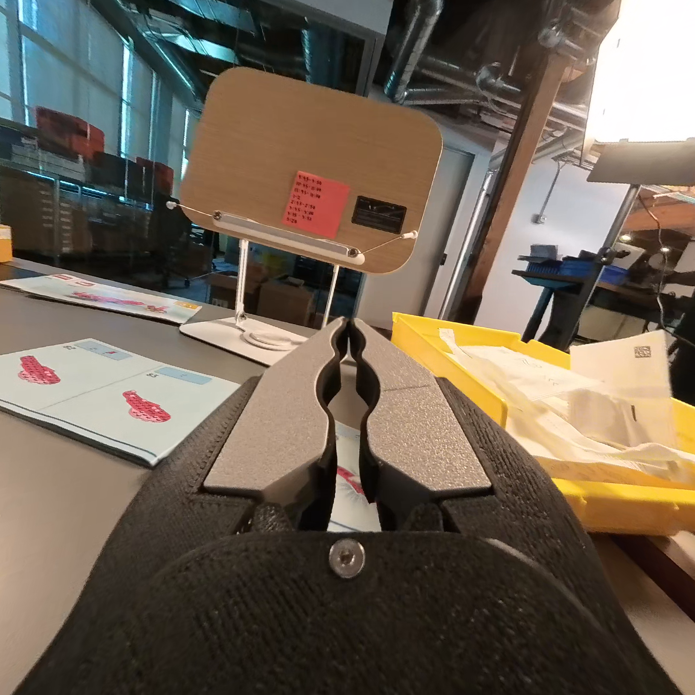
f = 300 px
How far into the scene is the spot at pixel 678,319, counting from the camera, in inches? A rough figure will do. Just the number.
76

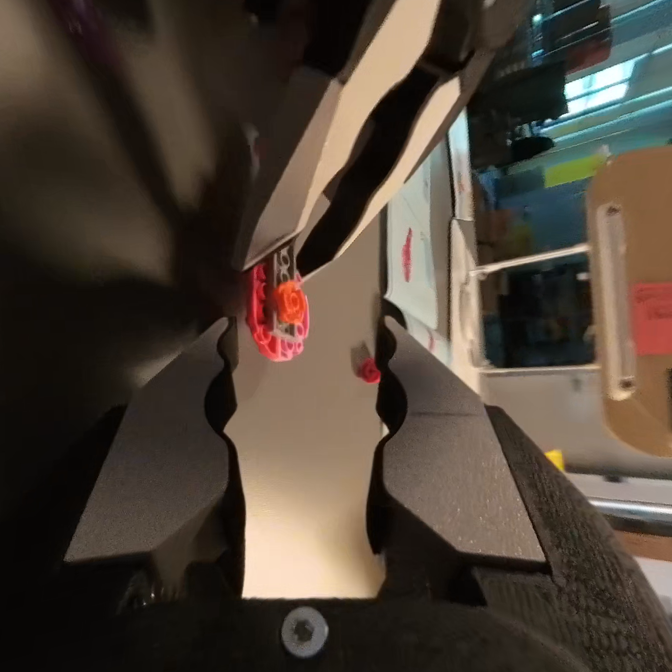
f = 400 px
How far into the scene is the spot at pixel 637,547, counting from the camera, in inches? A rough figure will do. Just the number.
96

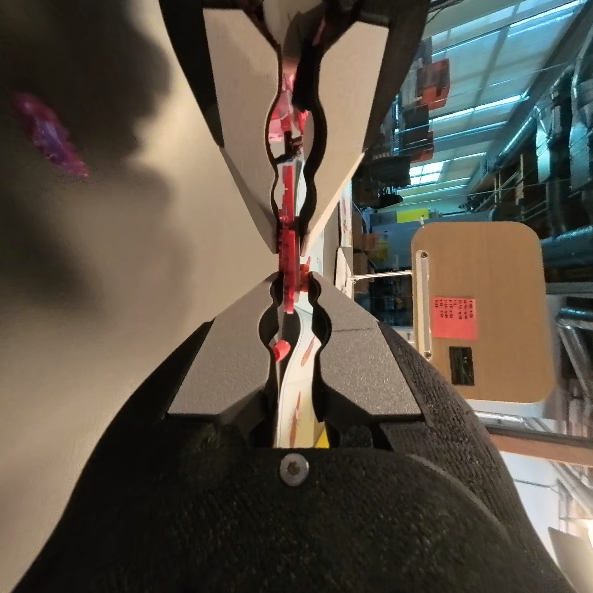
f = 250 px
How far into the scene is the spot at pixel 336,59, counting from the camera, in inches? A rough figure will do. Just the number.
4

